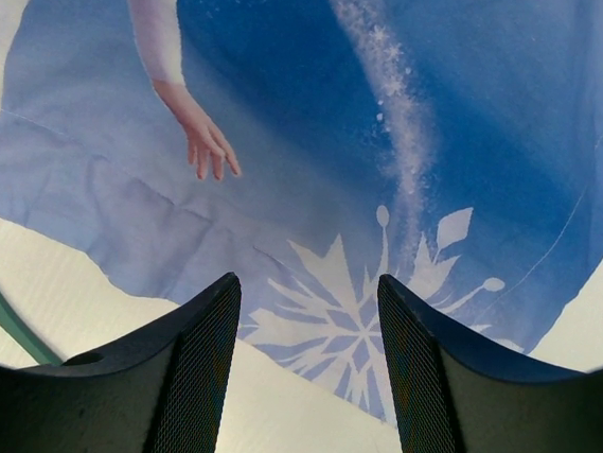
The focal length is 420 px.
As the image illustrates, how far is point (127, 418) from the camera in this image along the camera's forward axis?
6.3cm

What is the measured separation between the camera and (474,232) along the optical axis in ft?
0.705

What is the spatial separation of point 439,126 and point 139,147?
13.7 cm

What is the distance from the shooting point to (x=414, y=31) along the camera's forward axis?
0.179 m

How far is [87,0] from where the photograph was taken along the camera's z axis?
15.5 cm

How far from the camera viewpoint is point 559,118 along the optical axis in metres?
0.194

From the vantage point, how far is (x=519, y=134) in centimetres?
19.6

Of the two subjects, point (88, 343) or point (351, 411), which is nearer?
point (88, 343)

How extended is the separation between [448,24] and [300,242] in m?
0.118

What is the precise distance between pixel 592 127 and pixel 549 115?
30 millimetres

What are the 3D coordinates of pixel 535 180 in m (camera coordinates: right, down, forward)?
(0.118, -0.023, 0.204)

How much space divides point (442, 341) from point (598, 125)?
184mm

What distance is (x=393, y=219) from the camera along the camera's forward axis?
20.5 centimetres

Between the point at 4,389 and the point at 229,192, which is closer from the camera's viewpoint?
the point at 4,389

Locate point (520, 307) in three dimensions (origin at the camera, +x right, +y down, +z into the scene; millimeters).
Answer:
(125, 46, 230)

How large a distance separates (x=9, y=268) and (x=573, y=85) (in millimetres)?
282

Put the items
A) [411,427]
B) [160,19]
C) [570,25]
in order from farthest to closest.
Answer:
[570,25] → [160,19] → [411,427]

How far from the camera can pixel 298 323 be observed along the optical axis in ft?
0.730

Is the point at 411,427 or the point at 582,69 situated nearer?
the point at 411,427

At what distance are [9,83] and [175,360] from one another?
148 millimetres

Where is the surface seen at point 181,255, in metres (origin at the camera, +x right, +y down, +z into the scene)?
(-0.058, 0.014, 0.203)

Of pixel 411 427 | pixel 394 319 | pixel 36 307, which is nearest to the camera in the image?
pixel 411 427

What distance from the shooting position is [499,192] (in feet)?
0.676
